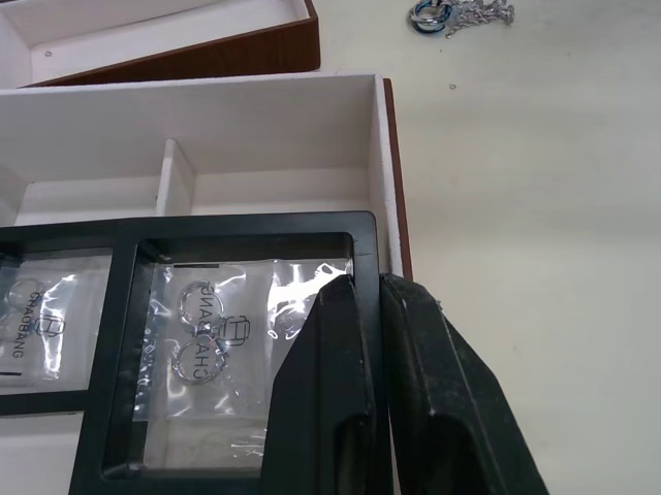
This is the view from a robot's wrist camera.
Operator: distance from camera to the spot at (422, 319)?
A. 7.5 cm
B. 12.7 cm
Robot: A
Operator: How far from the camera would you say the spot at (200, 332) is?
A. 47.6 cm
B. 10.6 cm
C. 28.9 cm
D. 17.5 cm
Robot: B
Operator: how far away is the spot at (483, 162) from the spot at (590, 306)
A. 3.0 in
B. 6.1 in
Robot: A
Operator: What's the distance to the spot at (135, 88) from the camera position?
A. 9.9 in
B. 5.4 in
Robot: B
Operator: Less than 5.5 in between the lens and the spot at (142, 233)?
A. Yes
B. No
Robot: A
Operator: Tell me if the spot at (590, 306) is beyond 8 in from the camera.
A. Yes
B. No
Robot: B
